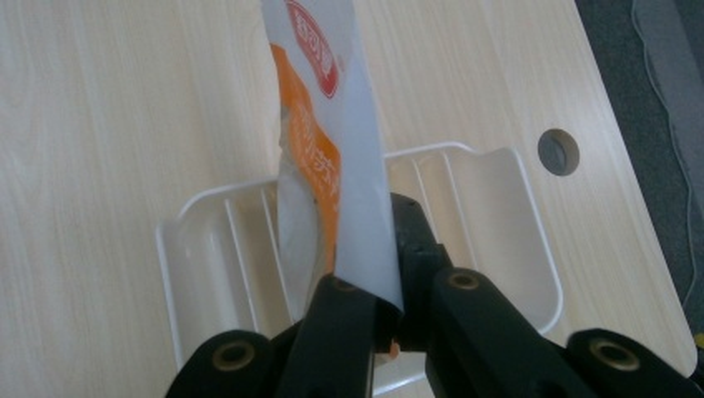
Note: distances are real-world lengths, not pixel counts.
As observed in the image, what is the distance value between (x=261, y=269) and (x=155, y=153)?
0.125 metres

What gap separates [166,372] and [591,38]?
1428mm

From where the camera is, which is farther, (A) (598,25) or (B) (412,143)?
(A) (598,25)

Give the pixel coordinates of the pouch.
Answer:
(327, 166)

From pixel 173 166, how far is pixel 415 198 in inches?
7.94

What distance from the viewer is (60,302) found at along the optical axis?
256 millimetres

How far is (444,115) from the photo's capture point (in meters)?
0.341

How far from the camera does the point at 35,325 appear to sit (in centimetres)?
25.1

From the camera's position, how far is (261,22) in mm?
318

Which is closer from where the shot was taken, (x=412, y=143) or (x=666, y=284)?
(x=412, y=143)

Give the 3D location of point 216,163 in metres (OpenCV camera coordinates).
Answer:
(-0.109, -0.029, 0.293)

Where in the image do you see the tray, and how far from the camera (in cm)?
[211, 274], 27.8 cm

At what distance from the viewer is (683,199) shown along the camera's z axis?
3.741ft

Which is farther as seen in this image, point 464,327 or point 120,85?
point 120,85

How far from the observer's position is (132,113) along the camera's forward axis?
0.285m

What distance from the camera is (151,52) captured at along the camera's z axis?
0.296 metres

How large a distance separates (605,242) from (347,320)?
0.388 m

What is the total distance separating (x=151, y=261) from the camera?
27.3 centimetres

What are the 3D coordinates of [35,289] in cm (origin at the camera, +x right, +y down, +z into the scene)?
(-22.4, 6.4, 25.4)
